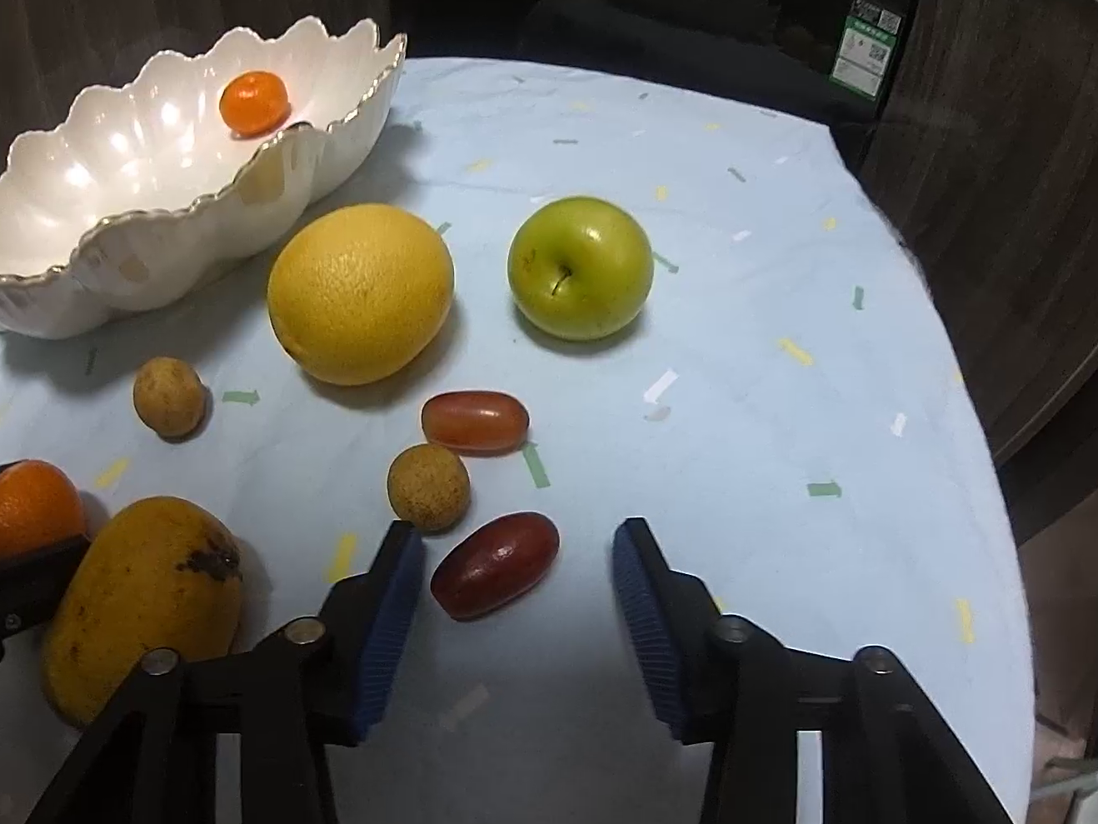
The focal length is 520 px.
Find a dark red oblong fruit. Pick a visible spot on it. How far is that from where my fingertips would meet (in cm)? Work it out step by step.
Where the fingertips would meet: pixel (519, 539), depth ≈ 12.9 cm
Dark red oblong fruit: pixel (506, 554), depth ≈ 11.5 cm
Ahead = object depth − fingertip depth = 11.5 − 12.9 = -1.4 cm
Right of the fingertips ≈ -0.3 cm
Down from the fingertips ≈ 0.0 cm
Distance = √(ahead² + right² + down²) = √((-1.4)² + (-0.3)² + 0.0²) = 1.4 cm
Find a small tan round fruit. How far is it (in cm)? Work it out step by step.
Pixel: (427, 479)
Edge pixels: (429, 443), (429, 531)
Size in pixels = 531 − 443 = 88 px
Physical size ≈ 2.2 cm
Distance from the camera = focal length × physical size ÷ size in pixels = 520 × 2.2 ÷ 88 = 13.0 cm
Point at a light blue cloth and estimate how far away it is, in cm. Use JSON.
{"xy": [520, 772], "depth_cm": 9.4}
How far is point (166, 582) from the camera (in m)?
0.087
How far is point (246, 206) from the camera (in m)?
0.146
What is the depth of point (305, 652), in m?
0.071
